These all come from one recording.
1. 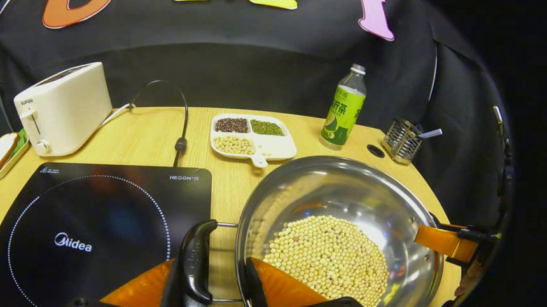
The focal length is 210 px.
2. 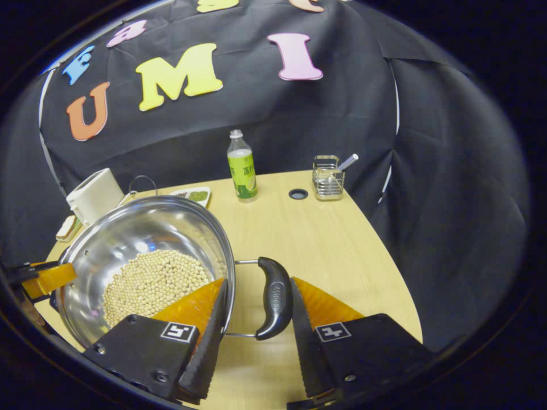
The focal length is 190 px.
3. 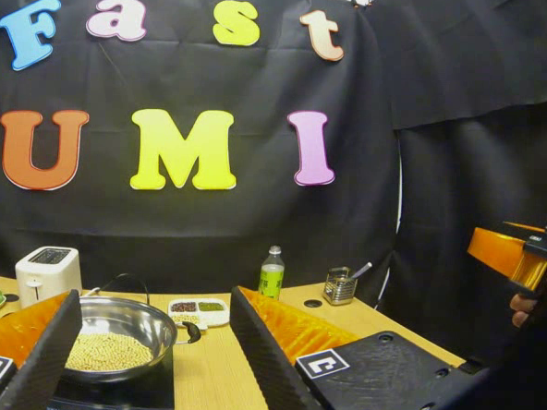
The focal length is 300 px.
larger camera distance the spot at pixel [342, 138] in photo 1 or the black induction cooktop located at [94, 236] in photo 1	The spot at pixel [342, 138] in photo 1.
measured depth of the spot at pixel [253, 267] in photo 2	31.8 centimeters.
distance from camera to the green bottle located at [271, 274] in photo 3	72.6 centimeters.
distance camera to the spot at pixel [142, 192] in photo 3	85.1 centimeters.
